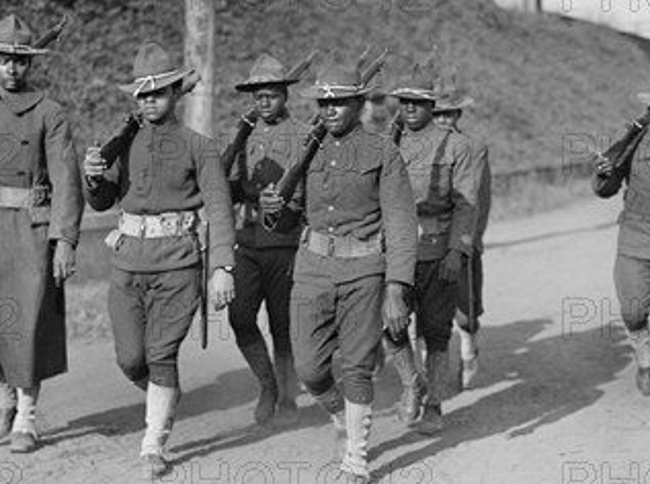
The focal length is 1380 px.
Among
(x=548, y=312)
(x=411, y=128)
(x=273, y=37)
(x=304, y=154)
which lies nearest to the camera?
(x=304, y=154)

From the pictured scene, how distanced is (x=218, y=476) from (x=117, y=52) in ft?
36.6

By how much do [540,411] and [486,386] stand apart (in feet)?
2.79

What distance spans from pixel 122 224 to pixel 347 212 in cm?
125

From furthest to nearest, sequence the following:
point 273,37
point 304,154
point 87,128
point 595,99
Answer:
point 595,99, point 273,37, point 87,128, point 304,154

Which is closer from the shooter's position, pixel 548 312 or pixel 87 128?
pixel 548 312

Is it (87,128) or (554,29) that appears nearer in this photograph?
(87,128)

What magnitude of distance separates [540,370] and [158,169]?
4272 millimetres

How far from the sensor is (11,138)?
7.74m

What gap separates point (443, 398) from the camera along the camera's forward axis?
963 centimetres

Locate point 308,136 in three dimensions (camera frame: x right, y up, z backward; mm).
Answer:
(-92, 593, -7750)

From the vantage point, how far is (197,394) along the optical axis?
9.57m

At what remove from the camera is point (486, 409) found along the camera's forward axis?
366 inches

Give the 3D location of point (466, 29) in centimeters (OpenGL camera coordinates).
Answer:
(350, 525, -3407)

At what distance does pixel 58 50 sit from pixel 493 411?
9482 mm

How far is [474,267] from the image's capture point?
10.2 m

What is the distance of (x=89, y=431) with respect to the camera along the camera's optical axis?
834cm

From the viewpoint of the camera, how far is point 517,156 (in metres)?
28.4

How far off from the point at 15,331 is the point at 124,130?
134 centimetres

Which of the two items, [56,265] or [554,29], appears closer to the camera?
[56,265]

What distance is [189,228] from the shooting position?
7.55 meters

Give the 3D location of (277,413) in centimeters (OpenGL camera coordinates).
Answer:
(-31, -112, -899)

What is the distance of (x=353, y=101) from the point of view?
747 cm
